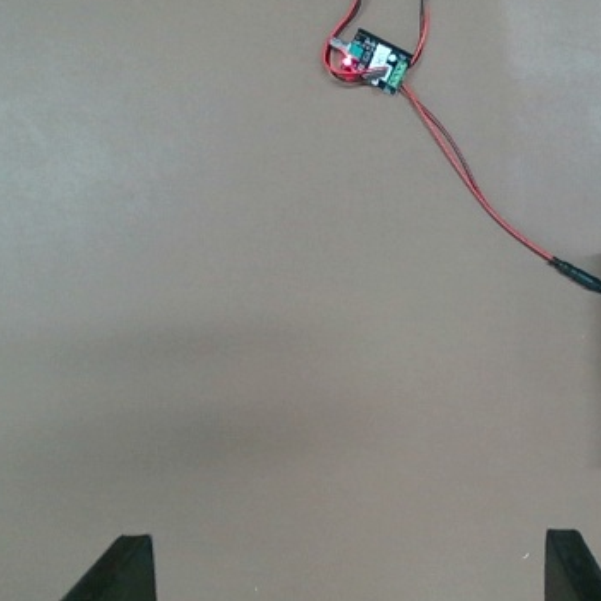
The gripper-frame vertical offset from the gripper line to the small circuit board at pixel [374, 53] comes out to 8.8 inches up.
Along the tool axis, the small circuit board at pixel [374, 53] sits beyond the tool tip by 15.1 inches.
